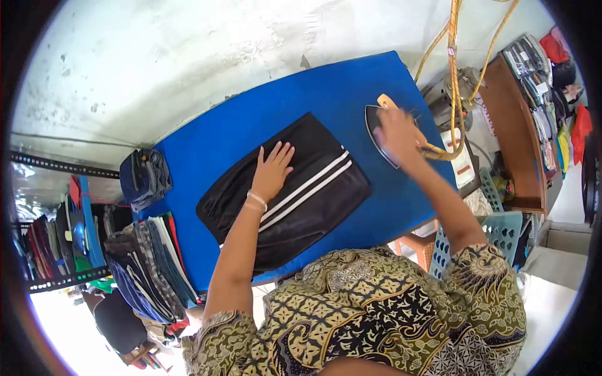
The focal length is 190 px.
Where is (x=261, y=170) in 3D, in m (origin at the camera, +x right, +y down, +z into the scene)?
(-0.107, -0.023, 0.483)

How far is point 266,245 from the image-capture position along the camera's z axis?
50.4 centimetres

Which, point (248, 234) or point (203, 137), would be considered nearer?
point (248, 234)

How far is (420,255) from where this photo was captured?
79.2 centimetres

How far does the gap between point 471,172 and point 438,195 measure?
454mm

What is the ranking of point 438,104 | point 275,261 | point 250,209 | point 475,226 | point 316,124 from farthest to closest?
1. point 438,104
2. point 316,124
3. point 275,261
4. point 250,209
5. point 475,226

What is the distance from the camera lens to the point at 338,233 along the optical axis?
0.52m

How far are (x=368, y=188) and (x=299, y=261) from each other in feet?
0.95

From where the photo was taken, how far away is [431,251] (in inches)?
30.37

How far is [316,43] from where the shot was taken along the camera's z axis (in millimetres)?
431

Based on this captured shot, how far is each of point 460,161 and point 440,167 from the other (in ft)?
0.66

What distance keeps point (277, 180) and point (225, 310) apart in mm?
322

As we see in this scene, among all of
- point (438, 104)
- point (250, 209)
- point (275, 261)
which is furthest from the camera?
point (438, 104)

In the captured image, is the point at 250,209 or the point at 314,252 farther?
the point at 314,252

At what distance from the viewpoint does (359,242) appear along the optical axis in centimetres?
51.4

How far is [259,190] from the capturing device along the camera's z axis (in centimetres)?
44.9

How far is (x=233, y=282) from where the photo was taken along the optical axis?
0.27m

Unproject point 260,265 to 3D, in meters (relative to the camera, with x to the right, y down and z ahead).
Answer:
(-0.118, 0.236, 0.488)

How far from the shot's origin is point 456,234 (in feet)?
0.89

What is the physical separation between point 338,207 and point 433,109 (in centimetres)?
99.9

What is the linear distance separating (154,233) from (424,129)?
36.41 inches

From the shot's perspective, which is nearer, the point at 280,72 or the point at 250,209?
the point at 250,209

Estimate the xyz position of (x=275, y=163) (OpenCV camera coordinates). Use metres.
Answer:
(-0.072, -0.041, 0.492)
